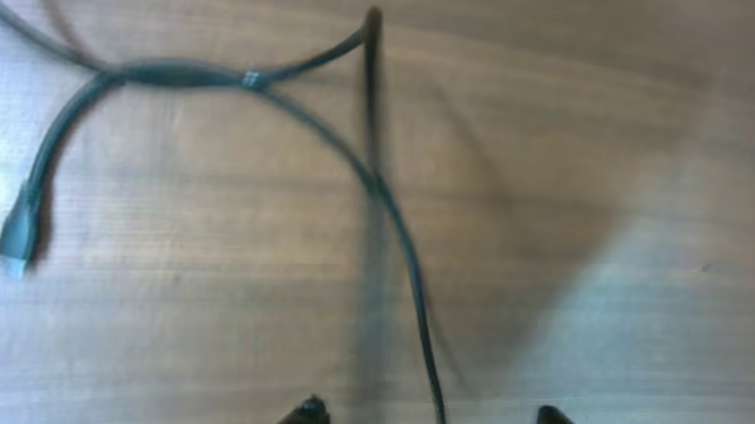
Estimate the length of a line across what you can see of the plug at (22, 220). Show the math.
Real size: about 4.3 cm
Opposite edges: (9, 273), (30, 190)
Apparent size = sqrt((30 - 9)^2 + (273 - 190)^2) = 86 px
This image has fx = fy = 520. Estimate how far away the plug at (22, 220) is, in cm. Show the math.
Depth = focal length * real size / apparent size = 520 * 4.3 / 86 = 26.0 cm
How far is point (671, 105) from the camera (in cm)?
37.7
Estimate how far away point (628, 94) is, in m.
0.364
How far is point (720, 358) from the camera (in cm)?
41.9
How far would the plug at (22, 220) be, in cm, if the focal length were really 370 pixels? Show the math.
Depth = focal length * real size / apparent size = 370 * 4.3 / 86 = 18.5 cm
